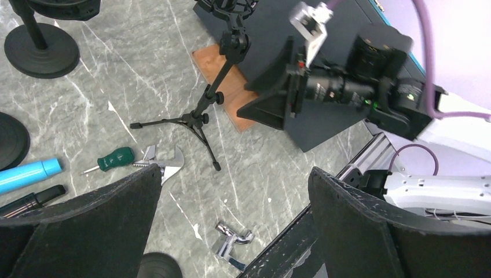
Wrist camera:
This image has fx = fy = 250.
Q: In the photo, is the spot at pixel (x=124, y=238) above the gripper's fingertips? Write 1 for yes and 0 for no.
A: 0
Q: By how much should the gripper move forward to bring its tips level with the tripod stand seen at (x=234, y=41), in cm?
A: 17.6
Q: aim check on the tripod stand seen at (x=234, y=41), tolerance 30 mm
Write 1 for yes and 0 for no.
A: 1
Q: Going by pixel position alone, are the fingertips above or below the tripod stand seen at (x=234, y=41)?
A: below
